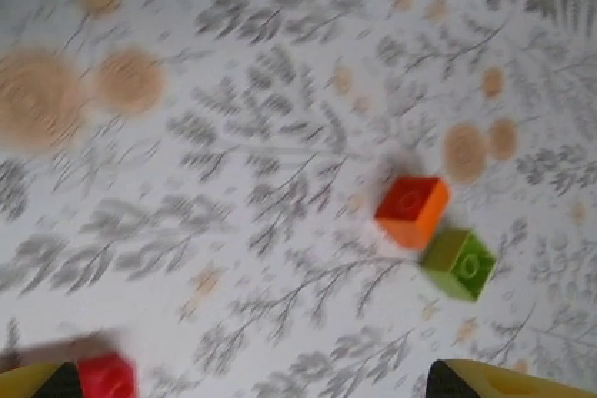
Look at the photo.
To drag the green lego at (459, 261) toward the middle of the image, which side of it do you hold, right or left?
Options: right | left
left
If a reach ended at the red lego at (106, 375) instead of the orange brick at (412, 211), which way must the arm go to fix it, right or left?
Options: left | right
right
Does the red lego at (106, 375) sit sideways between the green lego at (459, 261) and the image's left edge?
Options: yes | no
yes
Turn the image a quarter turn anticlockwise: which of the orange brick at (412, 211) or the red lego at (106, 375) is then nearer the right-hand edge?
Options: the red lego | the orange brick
the red lego
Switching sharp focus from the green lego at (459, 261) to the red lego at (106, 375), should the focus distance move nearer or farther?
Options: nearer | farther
nearer
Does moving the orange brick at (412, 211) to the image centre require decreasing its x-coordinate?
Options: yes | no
yes
